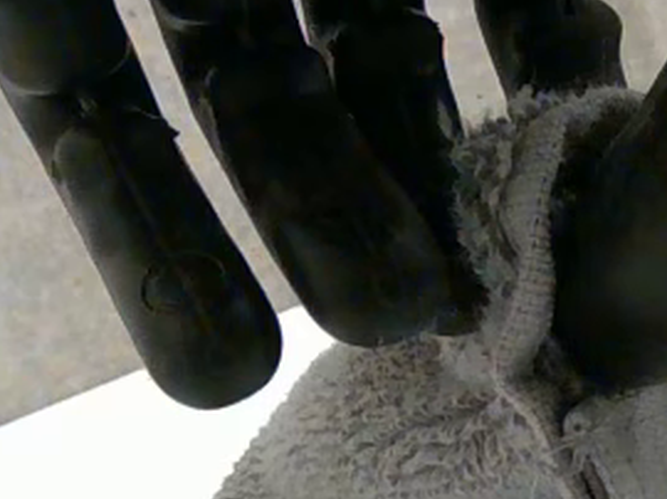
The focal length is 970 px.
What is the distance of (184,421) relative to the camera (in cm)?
54.9

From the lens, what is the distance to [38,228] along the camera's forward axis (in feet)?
2.09

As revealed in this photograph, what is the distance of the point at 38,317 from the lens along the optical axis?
2.124 feet

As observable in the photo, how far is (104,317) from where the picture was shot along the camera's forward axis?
2.144 feet

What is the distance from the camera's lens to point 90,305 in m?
0.65

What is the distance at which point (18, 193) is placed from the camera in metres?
0.63

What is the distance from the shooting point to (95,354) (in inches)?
25.87

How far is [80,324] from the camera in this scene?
65.2cm
